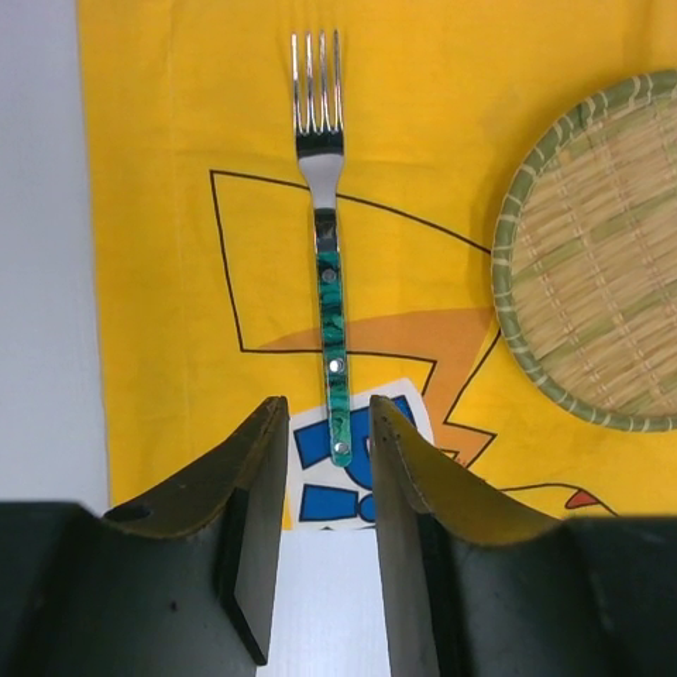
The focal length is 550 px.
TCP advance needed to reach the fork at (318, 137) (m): 0.167
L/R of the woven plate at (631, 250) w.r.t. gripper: right
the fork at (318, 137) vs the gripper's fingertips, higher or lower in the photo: higher
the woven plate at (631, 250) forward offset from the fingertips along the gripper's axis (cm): 13.8
